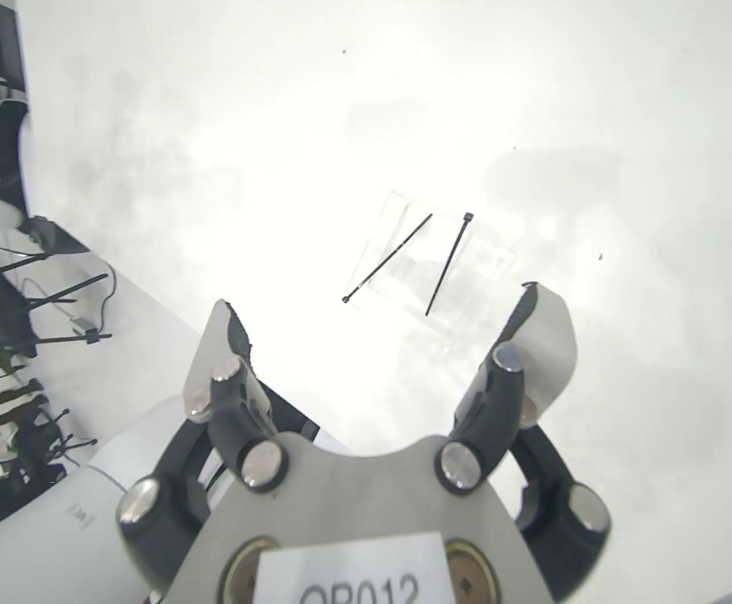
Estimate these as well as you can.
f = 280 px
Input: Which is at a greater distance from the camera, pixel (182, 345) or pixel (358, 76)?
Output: pixel (182, 345)
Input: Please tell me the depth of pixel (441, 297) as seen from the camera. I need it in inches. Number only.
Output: 8.5
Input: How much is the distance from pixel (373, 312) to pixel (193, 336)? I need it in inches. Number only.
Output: 69.4
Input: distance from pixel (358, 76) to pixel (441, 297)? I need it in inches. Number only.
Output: 7.5
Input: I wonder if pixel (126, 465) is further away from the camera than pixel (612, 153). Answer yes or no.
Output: Yes
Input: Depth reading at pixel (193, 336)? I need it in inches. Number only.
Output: 62.6
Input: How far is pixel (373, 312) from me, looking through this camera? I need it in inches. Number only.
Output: 9.7
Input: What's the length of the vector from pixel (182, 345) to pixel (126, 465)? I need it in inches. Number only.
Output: 61.5
